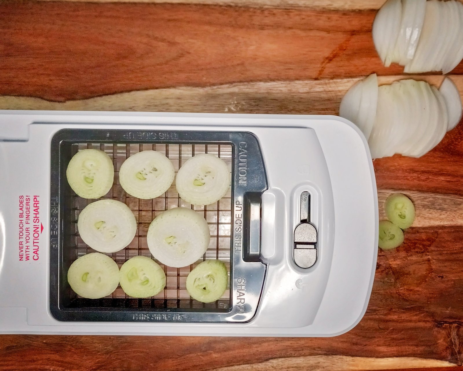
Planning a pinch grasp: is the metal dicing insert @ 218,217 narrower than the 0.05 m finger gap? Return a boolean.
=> False
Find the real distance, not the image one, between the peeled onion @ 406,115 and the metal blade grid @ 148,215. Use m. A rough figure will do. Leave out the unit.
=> 0.16
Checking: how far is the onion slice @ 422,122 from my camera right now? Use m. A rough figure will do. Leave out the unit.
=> 0.28
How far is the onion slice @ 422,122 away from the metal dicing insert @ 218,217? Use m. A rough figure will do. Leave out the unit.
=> 0.13
